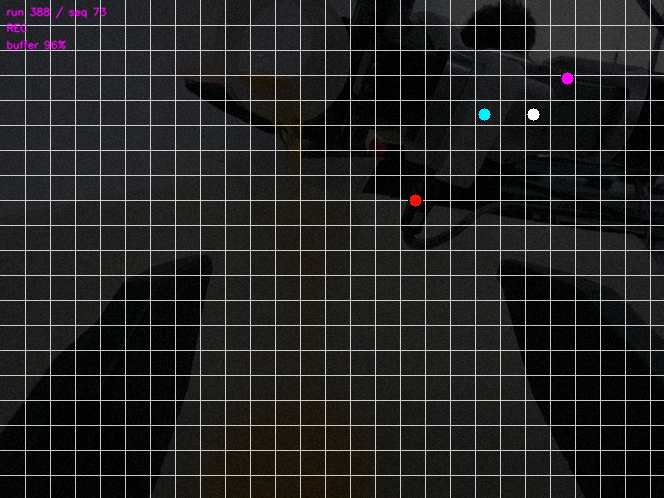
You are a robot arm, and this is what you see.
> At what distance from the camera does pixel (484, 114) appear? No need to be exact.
173 mm
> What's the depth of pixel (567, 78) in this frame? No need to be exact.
224 mm
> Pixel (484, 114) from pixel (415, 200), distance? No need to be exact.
53 mm
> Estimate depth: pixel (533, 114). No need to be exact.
218 mm
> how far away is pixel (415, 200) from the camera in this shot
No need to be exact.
211 mm
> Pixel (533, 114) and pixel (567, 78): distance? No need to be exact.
31 mm
